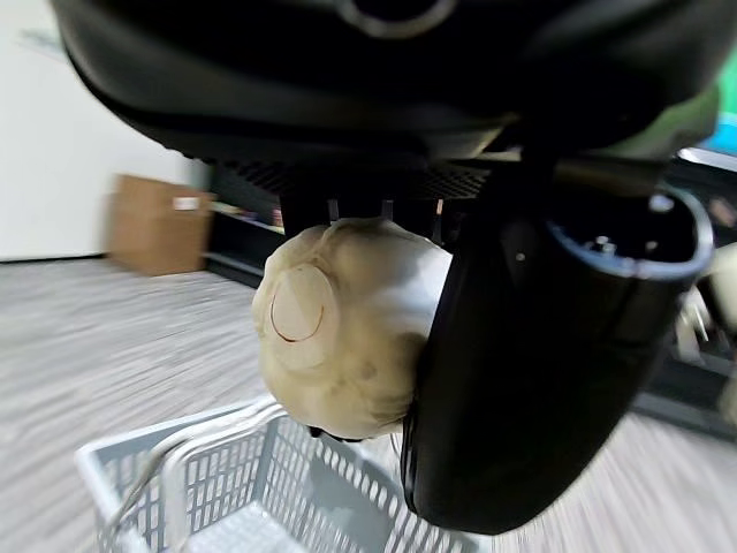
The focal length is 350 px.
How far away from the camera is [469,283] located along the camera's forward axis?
63 mm

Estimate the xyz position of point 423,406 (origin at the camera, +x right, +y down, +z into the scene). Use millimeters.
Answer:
(8, 25, 76)

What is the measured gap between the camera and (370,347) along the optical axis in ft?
0.269

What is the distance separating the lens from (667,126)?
51mm

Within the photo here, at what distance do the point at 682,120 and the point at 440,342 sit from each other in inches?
2.06

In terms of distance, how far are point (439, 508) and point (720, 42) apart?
91 mm

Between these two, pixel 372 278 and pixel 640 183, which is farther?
pixel 372 278

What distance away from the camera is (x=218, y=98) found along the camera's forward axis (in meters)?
0.050

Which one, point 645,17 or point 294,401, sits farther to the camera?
point 294,401

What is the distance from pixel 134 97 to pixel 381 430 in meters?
0.082

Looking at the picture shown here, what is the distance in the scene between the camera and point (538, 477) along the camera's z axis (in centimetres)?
6.9

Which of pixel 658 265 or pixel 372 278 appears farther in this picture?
pixel 372 278

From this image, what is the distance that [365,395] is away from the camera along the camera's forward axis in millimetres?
84

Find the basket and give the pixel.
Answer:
(220,485)

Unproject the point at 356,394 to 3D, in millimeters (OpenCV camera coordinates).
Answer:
(-7, 25, 84)

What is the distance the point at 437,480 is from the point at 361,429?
22 millimetres

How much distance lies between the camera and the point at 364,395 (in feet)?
0.275

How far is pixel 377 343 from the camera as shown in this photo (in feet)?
0.268
